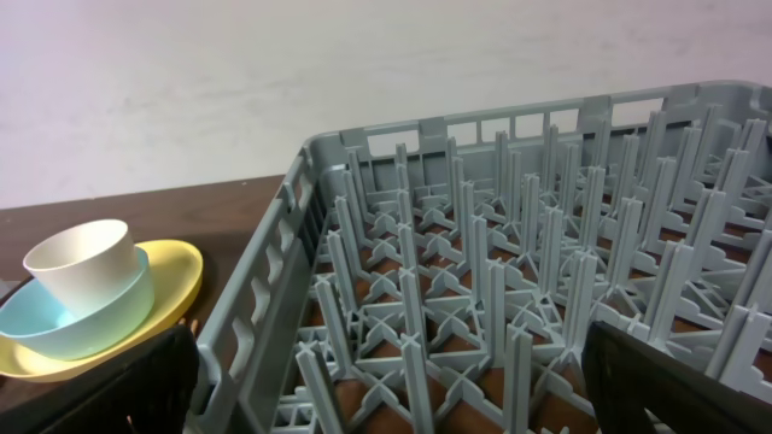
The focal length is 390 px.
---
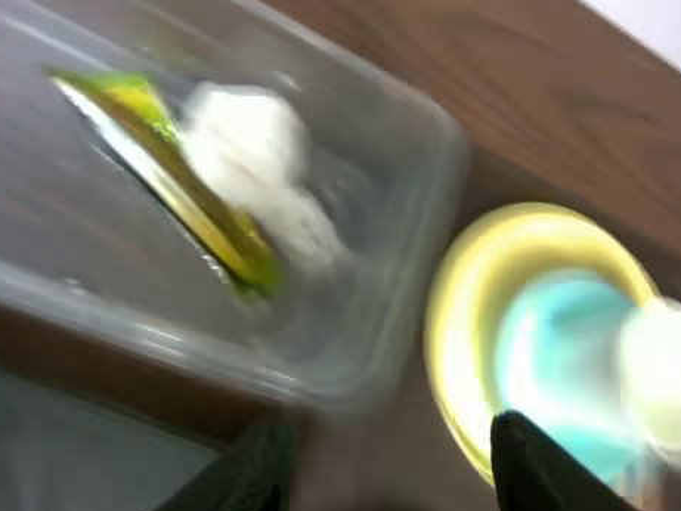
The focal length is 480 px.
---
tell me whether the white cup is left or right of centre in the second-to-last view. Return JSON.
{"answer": "left"}
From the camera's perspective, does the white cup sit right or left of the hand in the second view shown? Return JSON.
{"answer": "right"}
